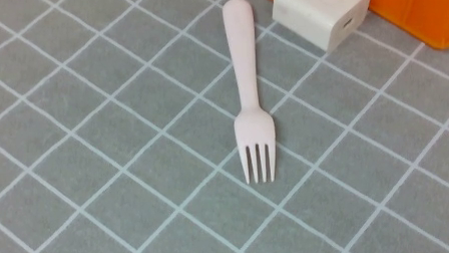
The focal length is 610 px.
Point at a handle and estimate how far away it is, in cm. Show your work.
Location: (237, 10)
Edge pixels: (230, 55), (255, 51)
Apparent size = sqrt((255 - 230)**2 + (55 - 51)**2) = 25 px
Physical size ~ 1.8 cm
Depth = focal length * physical size / apparent size = 610 * 1.8 / 25 = 43.9 cm
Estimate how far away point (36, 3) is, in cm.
47.7
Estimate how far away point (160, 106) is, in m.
0.427
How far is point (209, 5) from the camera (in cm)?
47.2
